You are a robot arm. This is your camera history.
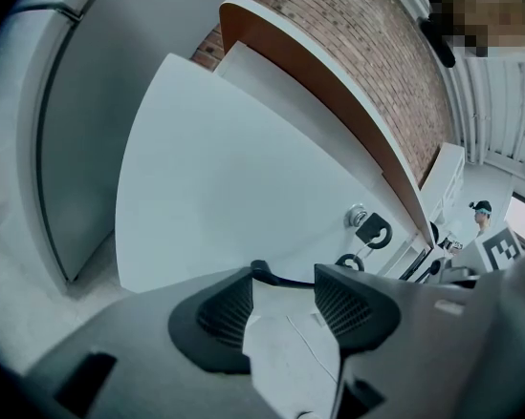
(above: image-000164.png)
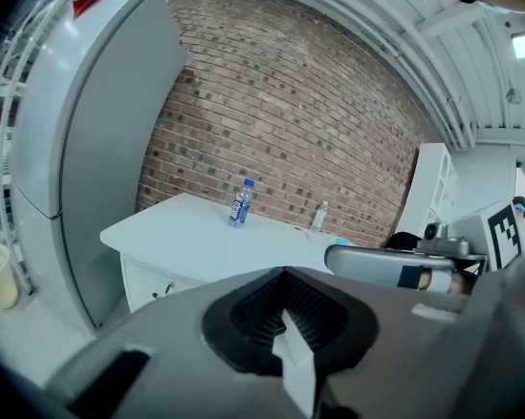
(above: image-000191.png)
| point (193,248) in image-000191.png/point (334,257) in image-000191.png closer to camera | Point (334,257) in image-000191.png |
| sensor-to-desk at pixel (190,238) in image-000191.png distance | 420 mm |
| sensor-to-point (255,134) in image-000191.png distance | 773 mm |
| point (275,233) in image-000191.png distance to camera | 713 mm |
